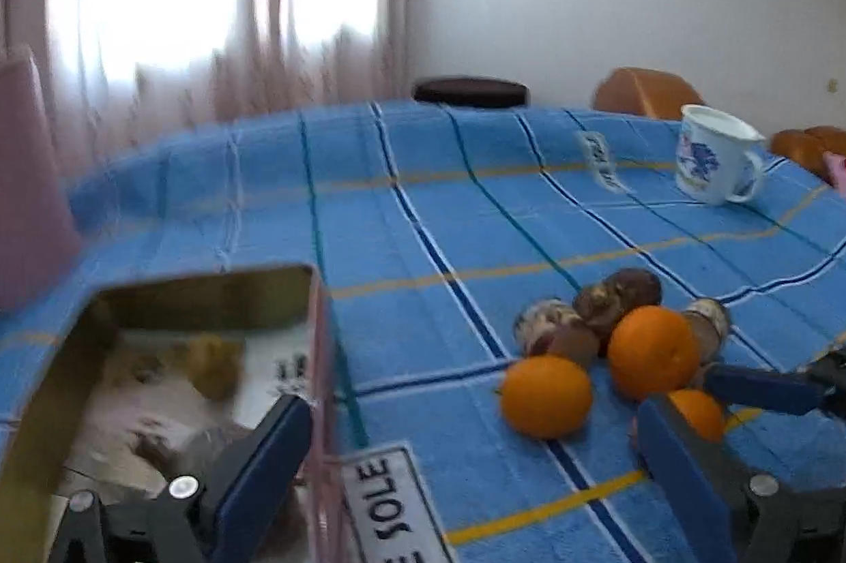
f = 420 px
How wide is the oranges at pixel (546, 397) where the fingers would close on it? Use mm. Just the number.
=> 39
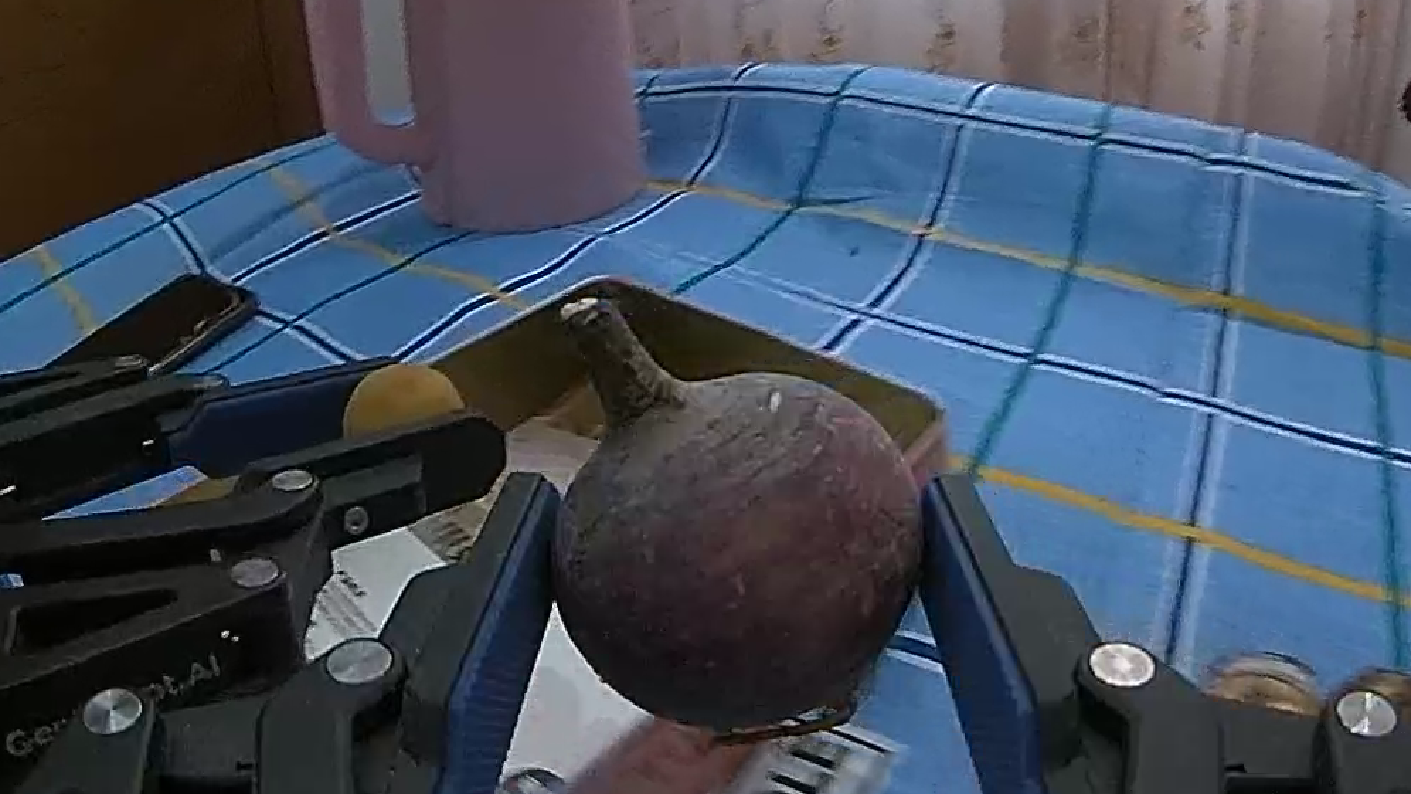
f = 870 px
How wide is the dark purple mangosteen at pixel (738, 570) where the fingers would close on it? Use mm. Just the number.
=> 43
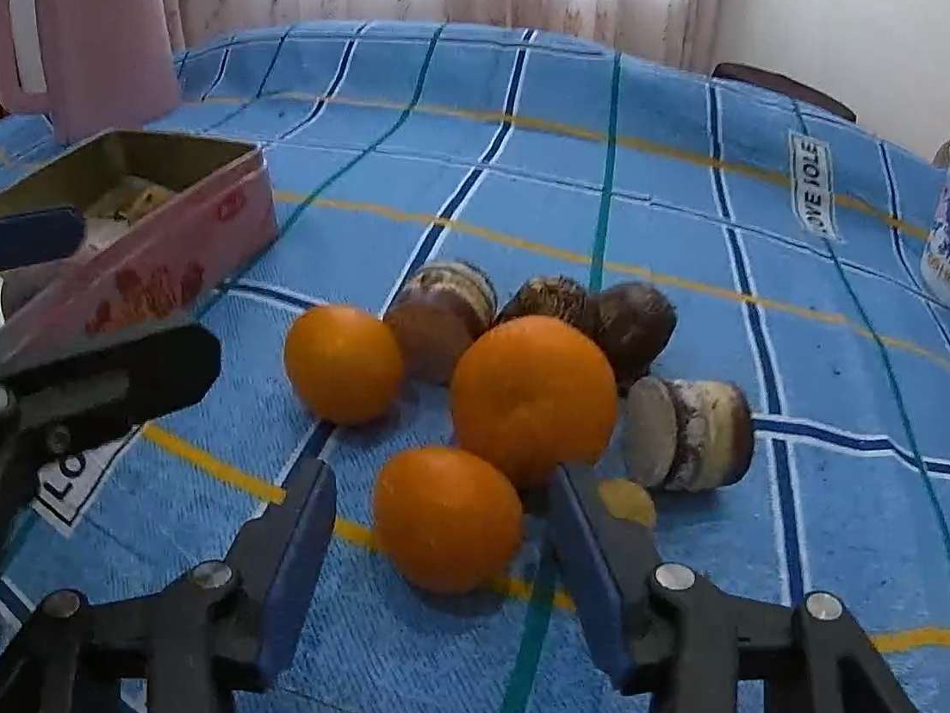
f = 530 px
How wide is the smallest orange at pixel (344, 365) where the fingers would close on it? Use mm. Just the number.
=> 38
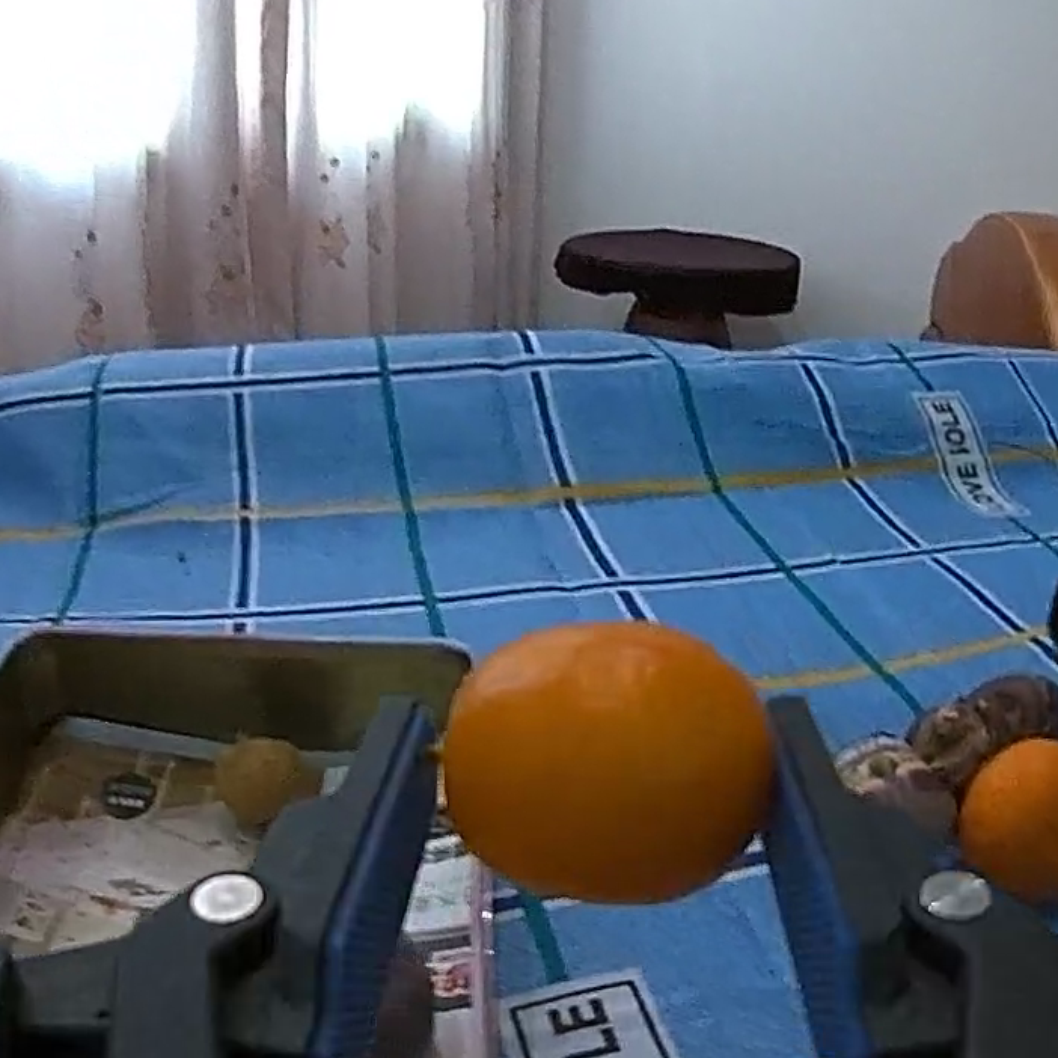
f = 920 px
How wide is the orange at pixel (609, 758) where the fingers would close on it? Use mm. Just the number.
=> 38
